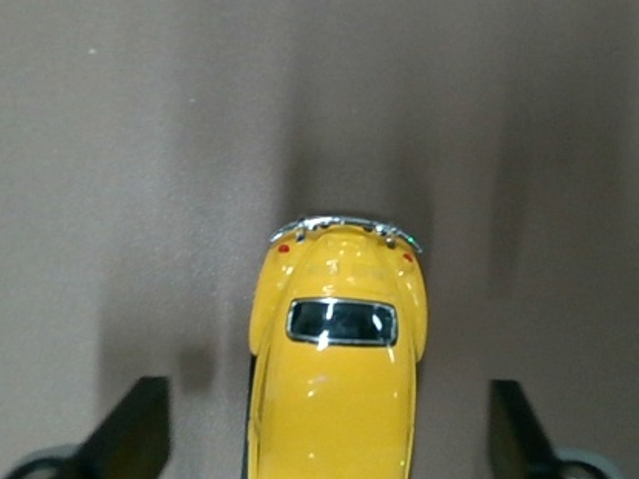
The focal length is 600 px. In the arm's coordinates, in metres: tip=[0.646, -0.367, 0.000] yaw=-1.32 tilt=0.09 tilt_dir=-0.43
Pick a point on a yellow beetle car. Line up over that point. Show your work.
Yellow beetle car: at (331, 388)
Going straight down, the gripper lands at: (330, 397)
Offset right in the image ~ 0.000 m
Offset up in the image ~ 0.013 m
Image right, in the arm's axes = (cos(yaw), sin(yaw)) = (cos(-1.32), sin(-1.32)) = (0.248, -0.969)
Image up, in the arm's axes = (-sin(yaw), cos(yaw)) = (0.969, 0.248)
Move = offset right * image right + offset up * image up = 0.000 * (0.248, -0.969) + 0.013 * (0.969, 0.248) = (0.013, 0.003) m
Goal = tip + move = (0.646, -0.367) + (0.013, 0.003) = (0.659, -0.364) m
Distance to move = sqrt(0.013**2 + 0.003**2) = 0.013 m
Lined up to begin with (within 0.02 m)? 0.013 < 0.02, so yes
